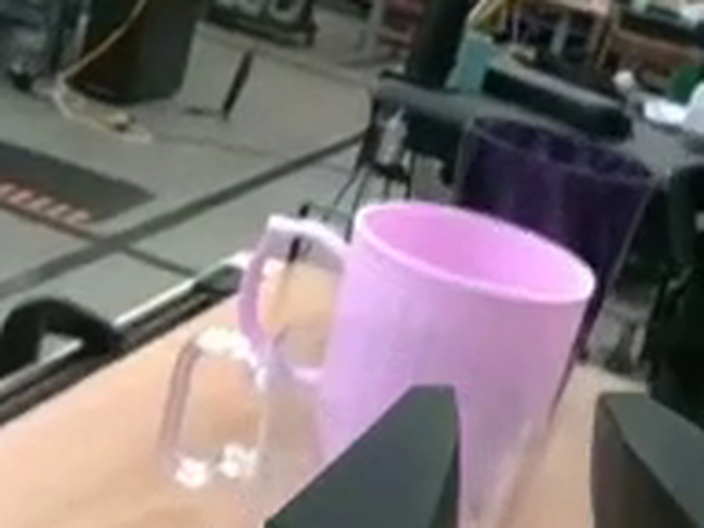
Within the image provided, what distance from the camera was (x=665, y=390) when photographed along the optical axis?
0.81m

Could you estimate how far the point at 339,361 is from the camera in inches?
15.96

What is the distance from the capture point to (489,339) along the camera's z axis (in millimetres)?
380

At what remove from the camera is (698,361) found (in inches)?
31.61

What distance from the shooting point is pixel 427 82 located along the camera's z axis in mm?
1302

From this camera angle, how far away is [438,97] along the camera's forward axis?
51.32 inches

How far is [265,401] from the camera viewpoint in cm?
41.8

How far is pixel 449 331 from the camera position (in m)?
0.38

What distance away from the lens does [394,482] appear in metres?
0.09

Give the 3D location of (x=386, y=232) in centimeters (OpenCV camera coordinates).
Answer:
(1.3, -1.1, 42.7)
